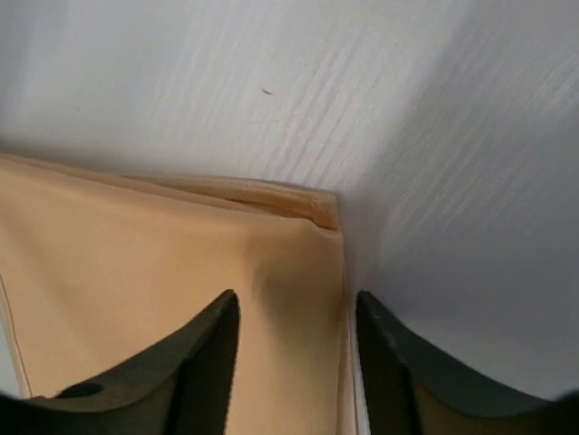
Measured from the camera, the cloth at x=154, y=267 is 18.9 cm away.
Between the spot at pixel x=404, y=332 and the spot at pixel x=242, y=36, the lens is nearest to the spot at pixel x=404, y=332.
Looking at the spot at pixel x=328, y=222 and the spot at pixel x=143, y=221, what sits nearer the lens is the spot at pixel x=328, y=222.
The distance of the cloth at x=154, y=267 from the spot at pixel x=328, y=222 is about 8.2 cm.
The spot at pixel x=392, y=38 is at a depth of 12.5 cm.
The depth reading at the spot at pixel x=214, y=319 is 12.0 cm.
